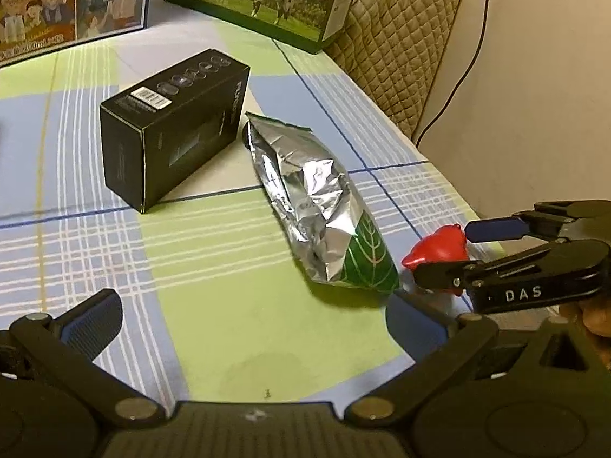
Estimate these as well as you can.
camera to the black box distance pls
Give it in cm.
26.0cm
